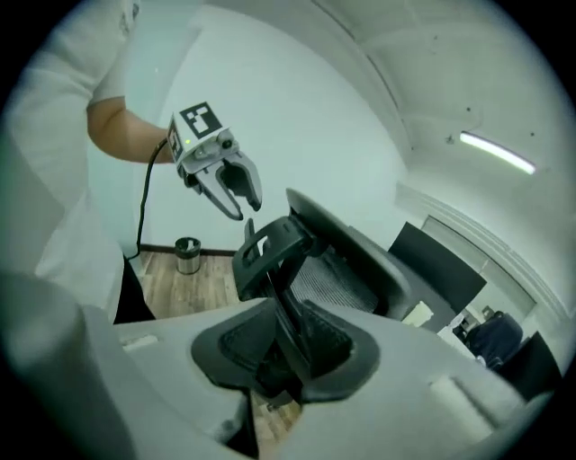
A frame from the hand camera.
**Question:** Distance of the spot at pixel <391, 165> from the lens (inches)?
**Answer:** 91.0 in or so.

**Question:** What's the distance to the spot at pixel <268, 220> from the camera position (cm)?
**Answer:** Approximately 175.8 cm.

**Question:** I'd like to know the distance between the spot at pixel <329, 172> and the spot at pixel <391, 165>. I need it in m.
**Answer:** My estimate is 1.743 m.

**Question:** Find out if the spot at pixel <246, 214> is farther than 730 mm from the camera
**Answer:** Yep.

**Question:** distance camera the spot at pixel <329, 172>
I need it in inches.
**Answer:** It's 70.2 in away.

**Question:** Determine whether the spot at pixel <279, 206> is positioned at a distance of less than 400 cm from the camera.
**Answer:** Yep.

